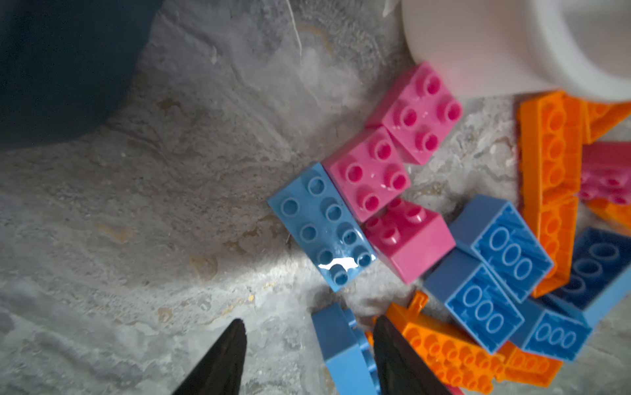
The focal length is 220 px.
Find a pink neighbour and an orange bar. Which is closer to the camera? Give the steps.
Pink neighbour: at (368, 174), depth ≈ 10.5 cm
Orange bar: at (444, 345), depth ≈ 14.3 cm
Comparison: 10.5 < 14.3
Answer: pink neighbour
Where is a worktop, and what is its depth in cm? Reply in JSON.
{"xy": [153, 222], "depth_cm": 10.8}
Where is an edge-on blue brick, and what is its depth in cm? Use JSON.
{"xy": [341, 349], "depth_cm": 11.2}
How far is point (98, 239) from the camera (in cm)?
10.4
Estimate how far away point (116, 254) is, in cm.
10.8
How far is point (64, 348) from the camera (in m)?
0.113
